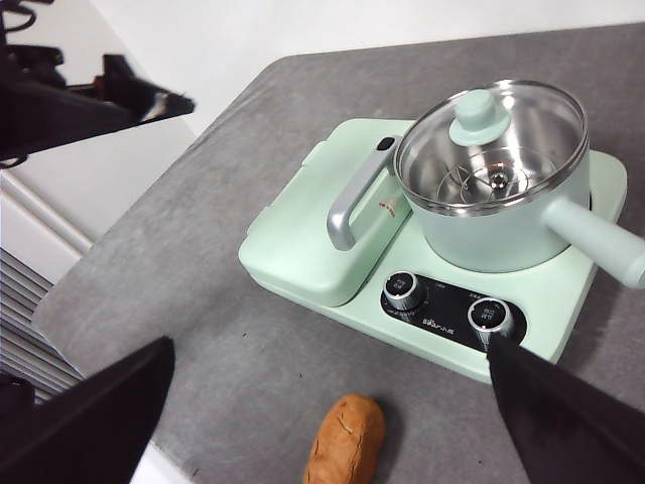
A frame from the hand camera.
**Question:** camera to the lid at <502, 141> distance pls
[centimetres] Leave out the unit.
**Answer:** 38.1

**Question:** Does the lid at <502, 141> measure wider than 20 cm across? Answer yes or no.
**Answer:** No.

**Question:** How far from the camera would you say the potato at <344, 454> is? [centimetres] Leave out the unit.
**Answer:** 37.0

